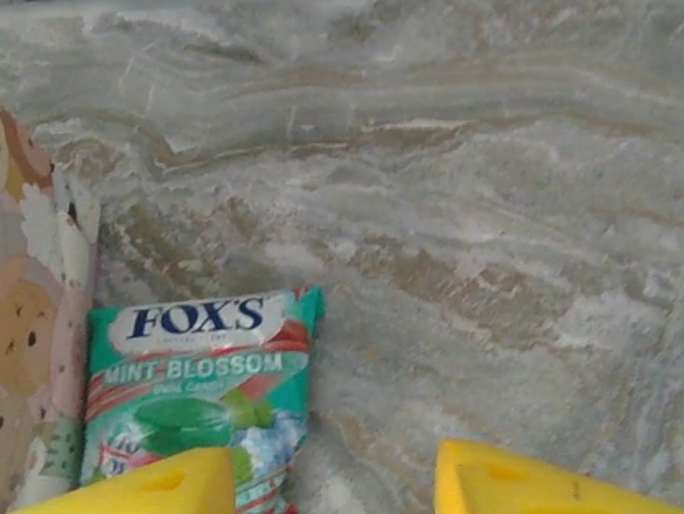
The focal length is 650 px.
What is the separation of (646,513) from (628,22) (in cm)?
40.3

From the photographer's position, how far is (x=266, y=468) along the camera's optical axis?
0.31 m

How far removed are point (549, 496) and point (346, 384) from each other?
279 millimetres

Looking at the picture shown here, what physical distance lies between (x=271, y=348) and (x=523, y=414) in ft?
0.43

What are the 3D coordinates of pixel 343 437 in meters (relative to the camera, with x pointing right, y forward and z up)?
(0.001, 0.340, -0.094)

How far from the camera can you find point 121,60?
0.46m

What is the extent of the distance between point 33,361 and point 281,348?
0.12m

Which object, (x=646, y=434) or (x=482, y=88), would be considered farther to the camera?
(x=482, y=88)

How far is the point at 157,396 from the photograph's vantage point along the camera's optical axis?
1.075 ft

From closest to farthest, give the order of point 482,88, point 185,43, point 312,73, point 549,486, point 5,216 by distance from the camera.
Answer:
point 549,486 → point 5,216 → point 482,88 → point 312,73 → point 185,43

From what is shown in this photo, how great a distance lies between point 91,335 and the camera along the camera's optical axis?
36.1cm

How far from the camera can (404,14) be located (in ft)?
1.42

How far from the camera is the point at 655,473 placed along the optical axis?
310 mm

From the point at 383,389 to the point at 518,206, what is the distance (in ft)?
0.42

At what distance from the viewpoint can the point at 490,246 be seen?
0.36 metres

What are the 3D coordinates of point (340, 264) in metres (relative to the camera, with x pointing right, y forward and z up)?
(-0.001, 0.375, -0.004)

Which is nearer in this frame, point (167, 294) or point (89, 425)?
point (89, 425)

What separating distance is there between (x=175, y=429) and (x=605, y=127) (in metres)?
0.29

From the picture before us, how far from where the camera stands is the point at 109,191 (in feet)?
1.38

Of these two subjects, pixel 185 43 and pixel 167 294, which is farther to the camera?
pixel 185 43

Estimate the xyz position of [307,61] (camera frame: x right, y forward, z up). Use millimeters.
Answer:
(-24, 433, 133)

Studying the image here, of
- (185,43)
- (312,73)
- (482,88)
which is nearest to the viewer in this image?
(482,88)

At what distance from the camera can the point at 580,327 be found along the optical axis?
34.0 cm
